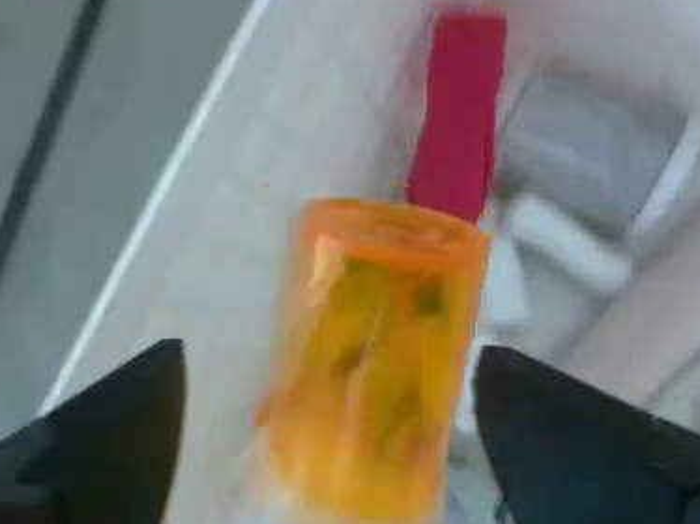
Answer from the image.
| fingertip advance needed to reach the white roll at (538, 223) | 250mm |
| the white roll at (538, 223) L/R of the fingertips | right |
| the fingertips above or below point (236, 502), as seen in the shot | above |
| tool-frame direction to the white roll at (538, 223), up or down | down |
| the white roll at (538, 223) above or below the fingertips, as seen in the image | above |
